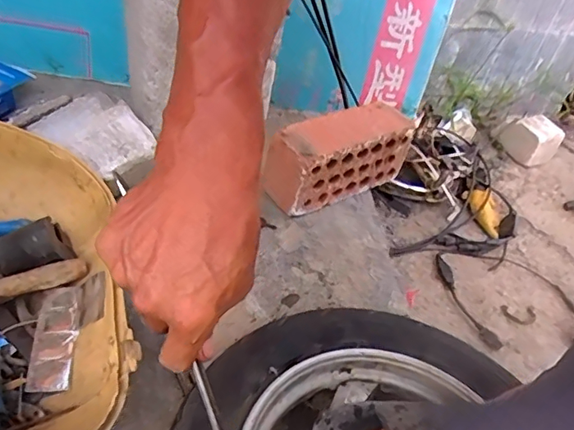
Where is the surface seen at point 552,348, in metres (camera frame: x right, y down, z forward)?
(0.588, 0.298, 1.193)

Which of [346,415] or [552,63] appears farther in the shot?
[552,63]

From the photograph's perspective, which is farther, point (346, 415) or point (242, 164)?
point (346, 415)

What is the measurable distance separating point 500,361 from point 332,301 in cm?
65.3

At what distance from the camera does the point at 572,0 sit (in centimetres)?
165.5

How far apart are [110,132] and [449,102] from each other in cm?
137.9

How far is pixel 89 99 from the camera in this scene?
78.2cm

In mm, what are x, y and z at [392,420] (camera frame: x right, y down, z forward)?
(85, 166, 420)

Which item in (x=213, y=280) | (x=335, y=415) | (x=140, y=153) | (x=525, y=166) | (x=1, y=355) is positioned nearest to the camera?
(x=213, y=280)

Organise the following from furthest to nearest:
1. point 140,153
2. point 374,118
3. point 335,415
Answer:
point 374,118, point 140,153, point 335,415

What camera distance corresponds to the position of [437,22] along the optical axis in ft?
3.165

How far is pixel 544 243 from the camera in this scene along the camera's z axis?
4.743 feet

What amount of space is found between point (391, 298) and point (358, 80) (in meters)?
0.472

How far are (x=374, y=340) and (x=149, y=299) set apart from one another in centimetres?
30.9

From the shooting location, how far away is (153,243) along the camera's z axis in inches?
11.60

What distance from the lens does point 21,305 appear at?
22.15 inches

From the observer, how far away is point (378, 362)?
52.4cm

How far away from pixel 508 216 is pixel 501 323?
407 mm

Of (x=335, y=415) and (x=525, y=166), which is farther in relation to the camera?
(x=525, y=166)

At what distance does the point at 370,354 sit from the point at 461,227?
0.986m

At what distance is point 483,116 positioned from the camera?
73.37 inches

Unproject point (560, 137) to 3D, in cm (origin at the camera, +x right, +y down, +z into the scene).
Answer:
(85.6, -24.4, 169.1)

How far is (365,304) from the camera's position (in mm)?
680
